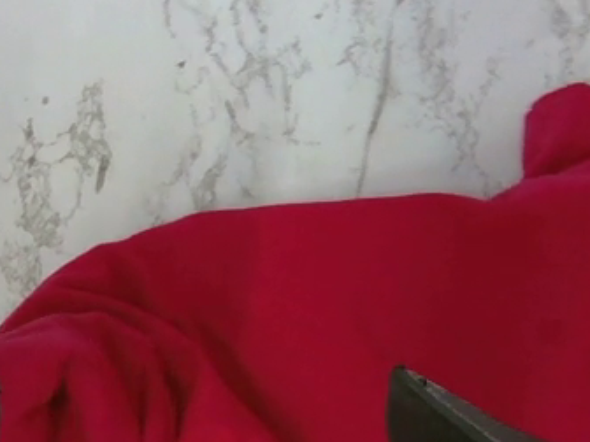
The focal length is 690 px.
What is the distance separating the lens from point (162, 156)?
34.4 cm

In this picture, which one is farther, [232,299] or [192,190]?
[192,190]

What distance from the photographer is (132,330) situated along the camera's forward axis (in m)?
0.289

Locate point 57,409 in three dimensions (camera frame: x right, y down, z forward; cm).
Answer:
(-9.7, 7.7, 26.5)

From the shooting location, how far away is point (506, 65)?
30.4cm

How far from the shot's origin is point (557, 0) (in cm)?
30.4

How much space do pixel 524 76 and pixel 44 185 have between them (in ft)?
0.783

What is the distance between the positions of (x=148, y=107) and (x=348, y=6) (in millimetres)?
109

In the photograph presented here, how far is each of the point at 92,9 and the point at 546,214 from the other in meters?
0.259

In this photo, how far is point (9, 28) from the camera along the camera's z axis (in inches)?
15.55

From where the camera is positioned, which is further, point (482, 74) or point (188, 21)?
point (188, 21)

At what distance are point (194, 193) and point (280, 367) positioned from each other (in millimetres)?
97

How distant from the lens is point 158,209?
1.108 ft

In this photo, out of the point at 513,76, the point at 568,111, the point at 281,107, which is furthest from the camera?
the point at 281,107

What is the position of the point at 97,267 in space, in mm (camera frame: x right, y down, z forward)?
(-96, 22, 325)

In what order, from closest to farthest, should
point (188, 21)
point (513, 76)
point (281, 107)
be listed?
1. point (513, 76)
2. point (281, 107)
3. point (188, 21)

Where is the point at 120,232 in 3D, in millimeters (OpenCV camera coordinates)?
(-89, 6, 342)

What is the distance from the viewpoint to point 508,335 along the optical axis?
266mm

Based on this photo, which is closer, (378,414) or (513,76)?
(378,414)

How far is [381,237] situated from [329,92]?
76 millimetres

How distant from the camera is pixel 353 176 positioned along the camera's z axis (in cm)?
31.2

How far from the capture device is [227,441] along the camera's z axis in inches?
10.54
